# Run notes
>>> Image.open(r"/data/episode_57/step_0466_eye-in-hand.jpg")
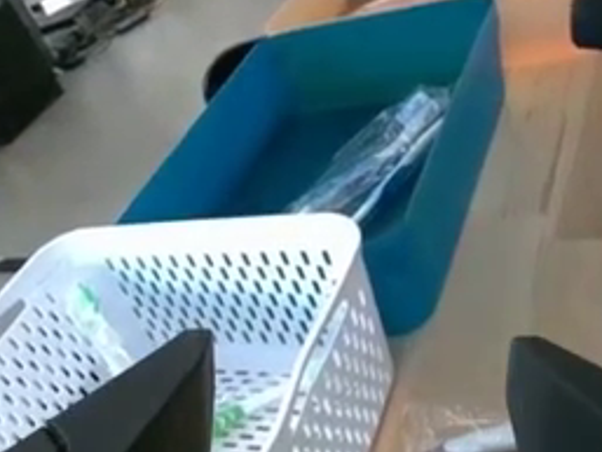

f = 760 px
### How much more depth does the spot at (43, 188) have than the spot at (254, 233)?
Approximately 253.4 cm.

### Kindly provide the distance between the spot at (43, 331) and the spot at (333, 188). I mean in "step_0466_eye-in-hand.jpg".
Approximately 19.7 cm.

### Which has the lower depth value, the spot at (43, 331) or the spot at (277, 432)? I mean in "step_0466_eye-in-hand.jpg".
The spot at (277, 432).

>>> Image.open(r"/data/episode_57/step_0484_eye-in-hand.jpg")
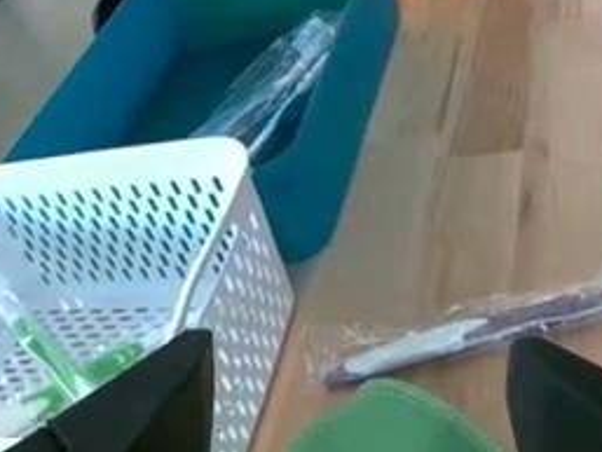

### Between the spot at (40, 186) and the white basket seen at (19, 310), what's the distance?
Approximately 6.1 cm.

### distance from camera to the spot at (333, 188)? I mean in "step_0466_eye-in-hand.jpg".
Approximately 48.7 cm.

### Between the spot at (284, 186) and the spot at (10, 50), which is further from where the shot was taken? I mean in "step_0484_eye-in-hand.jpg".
The spot at (10, 50).

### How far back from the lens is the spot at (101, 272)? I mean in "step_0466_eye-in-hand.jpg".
Approximately 41.2 cm.

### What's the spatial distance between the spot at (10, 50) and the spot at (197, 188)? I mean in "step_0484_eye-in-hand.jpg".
Approximately 320.5 cm.

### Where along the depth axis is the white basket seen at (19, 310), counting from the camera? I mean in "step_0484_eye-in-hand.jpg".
Approximately 36.0 cm.

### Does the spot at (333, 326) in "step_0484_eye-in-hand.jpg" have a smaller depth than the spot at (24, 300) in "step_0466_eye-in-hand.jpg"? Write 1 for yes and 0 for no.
1

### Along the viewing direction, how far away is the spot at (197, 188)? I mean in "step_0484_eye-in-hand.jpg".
Approximately 34.3 cm.

